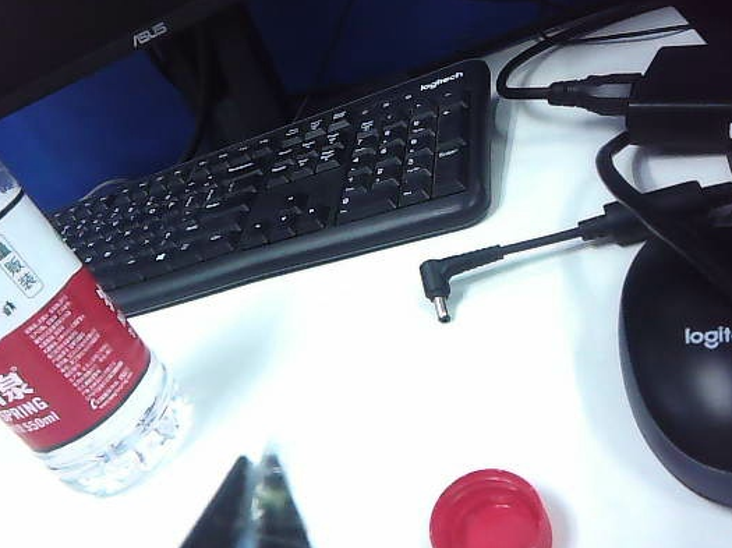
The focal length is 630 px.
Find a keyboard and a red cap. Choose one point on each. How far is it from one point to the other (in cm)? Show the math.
Keyboard: pixel (385, 169), depth ≈ 36.5 cm
Red cap: pixel (491, 511), depth ≈ 18.6 cm
Offset in the image plane ≈ 11.4 cm
Depth offset = 36.5 − 18.6 = 17.9 cm
Total distance = √(offset in the image plane² + depth offset²) = √(11.4² + 17.9²) = 21.2 cm
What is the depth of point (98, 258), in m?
0.47
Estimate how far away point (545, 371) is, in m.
0.23
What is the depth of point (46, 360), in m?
0.24
